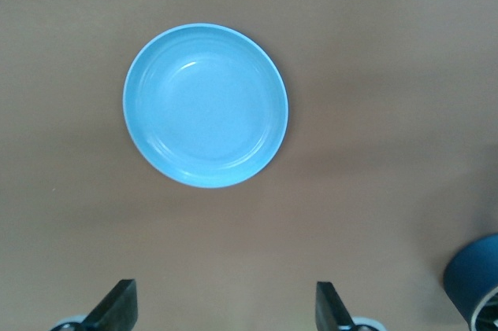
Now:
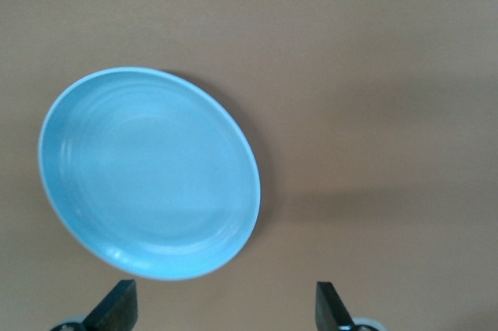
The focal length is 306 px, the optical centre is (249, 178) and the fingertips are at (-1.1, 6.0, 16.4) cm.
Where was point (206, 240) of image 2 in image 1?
[245, 156]
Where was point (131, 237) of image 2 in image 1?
[189, 161]
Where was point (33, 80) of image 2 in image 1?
[113, 44]
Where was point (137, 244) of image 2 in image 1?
[194, 166]
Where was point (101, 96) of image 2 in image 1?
[166, 50]
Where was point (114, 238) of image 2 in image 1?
[177, 163]
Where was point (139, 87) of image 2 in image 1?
[195, 40]
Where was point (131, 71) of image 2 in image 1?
[192, 27]
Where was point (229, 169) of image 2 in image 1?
[262, 98]
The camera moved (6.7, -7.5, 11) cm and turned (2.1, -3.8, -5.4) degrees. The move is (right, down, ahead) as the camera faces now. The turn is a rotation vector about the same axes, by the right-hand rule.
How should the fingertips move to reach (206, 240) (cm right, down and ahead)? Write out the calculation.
In image 1: (245, 156)
Lens distortion: small
Corrected for the turn = (245, 156) rotated by (-2.1, 3.8, 5.4) degrees = (267, 168)
Disparity in y = 168 - 240 = -72 px
Pixels from centre = 168 - 178 = -10 px
Depth = (focal length * move down - pixels from centre * move ahead) / disparity = (306 * (-7.5) - (-10) * 11) / (-72) = (-2295 - (-110)) / (-72) = -2185 / (-72) = 30.3 cm
Right of the camera = (x - centre x) * depth / focal length = (206 - 249) * 30.3 / 306 = -4.3 cm
Down from the camera = (y - centre y) * depth / focal length = (240 - 178) * 30.3 / 306 = 6.1 cm
Offset = (right, down, depth) - fingertips = (-4.3, 6.1, 30.3) - (-1.1, 6.0, 16.4) = (-3.2, 0.1, 13.9) cm
Would closing now pinch that exact spot? no
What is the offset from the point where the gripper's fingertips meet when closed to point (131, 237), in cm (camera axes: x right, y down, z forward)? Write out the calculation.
In image 1: (189, 161)
Lens distortion: small
Corrected for the turn = (189, 161) rotated by (-2.1, 3.8, 5.4) degrees = (211, 168)
Disparity in x = 211 - 131 = 80 px
Pixels from centre = 211 - 249 = -38 px
Depth = (focal length * move right - pixels from centre * move ahead) / disparity = (306 * 6.7 - (-38) * 11) / 80 = (2050.2 - (-418)) / 80 = 2468.2 / 80 = 30.9 cm
Right of the camera: about -12.0 cm
Down from the camera: about 6.1 cm
Offset = (right, down, depth) - fingertips = (-12.0, 6.1, 30.9) - (-1.1, 6.0, 16.4) = (-10.9, 0.1, 14.5) cm
Would closing now pinch that exact spot? no
